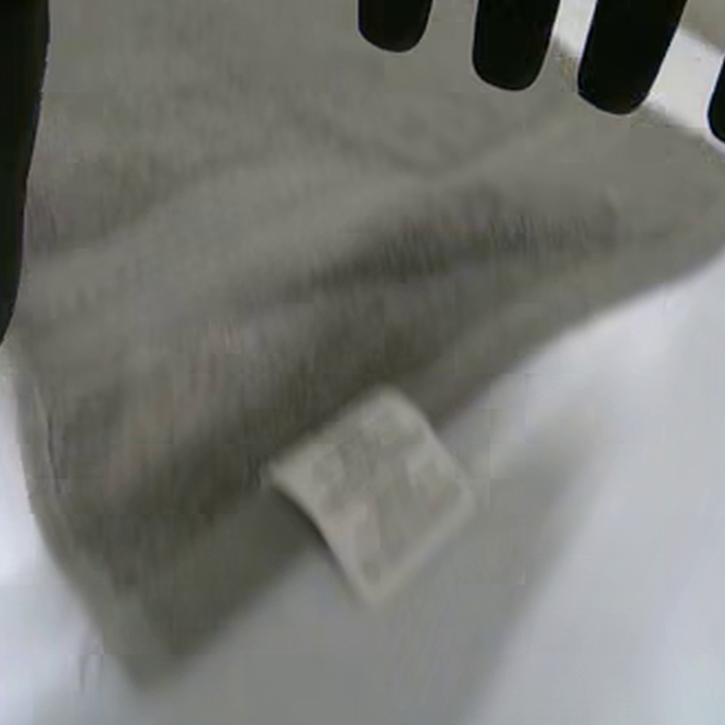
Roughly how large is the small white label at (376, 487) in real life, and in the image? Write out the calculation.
Physical size ≈ 4.1 cm
Opposite edges: (330, 427), (429, 556)
Size in pixels = √((429 − 330)² + (556 − 427)²) = 163 px
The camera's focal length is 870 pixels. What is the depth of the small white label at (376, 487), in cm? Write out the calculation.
Depth = focal length × physical size ÷ size in pixels = 870 × 4.1 ÷ 163 = 21.9 cm
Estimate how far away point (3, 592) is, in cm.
17.3
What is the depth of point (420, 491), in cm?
22.2
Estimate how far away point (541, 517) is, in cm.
23.2
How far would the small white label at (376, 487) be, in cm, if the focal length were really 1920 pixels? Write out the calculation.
Depth = focal length × physical size ÷ size in pixels = 1920 × 4.1 ÷ 163 = 48.3 cm
